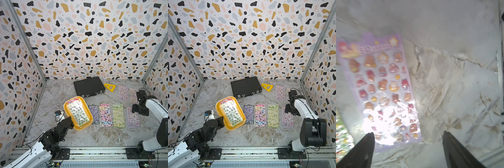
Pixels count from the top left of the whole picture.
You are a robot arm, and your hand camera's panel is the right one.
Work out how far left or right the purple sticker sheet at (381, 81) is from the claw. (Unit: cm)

4.7 cm left

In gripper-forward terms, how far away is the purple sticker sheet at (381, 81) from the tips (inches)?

3.0 in

